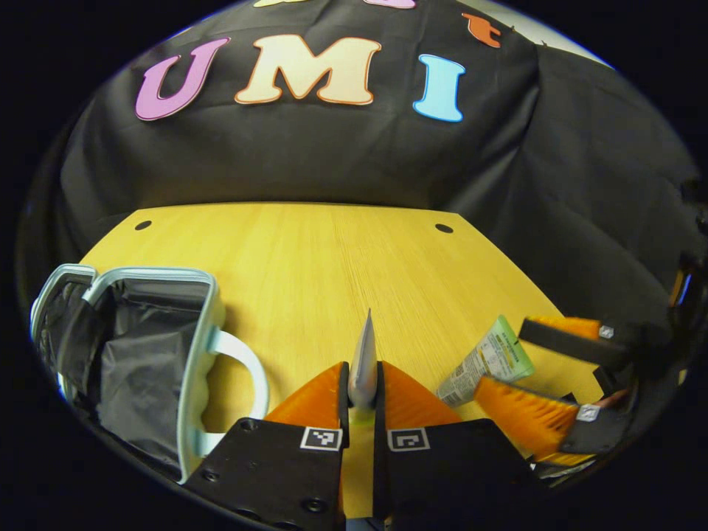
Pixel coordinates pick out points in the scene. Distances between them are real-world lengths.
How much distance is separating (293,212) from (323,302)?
35.7 cm

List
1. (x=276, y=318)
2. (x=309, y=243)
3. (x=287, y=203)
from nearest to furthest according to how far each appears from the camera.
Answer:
(x=276, y=318) → (x=309, y=243) → (x=287, y=203)

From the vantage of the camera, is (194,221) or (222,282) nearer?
(222,282)

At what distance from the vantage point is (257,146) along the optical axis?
20.21 inches

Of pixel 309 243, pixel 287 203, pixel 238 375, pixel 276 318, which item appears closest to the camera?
pixel 238 375

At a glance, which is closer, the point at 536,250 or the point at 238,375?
the point at 238,375

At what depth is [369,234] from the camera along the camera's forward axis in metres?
0.544

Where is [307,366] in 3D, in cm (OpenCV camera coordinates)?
(-5.5, 13.3, 24.7)

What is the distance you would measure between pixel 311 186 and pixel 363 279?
0.386m

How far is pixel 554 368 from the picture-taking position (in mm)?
247

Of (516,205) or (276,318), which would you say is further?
(516,205)

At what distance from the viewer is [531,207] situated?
25.79 inches

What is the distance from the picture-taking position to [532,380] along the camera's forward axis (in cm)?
23.3

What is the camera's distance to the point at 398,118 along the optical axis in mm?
527

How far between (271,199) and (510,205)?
862mm

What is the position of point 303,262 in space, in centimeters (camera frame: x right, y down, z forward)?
(-9.2, -0.7, 42.2)

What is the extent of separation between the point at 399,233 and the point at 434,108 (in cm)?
45.0

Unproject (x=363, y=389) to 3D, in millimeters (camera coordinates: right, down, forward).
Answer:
(4, 65, 96)

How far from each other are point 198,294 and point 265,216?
364mm

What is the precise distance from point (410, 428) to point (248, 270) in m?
0.384

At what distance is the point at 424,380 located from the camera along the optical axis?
243mm

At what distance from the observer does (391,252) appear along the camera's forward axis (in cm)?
48.7

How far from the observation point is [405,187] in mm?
680
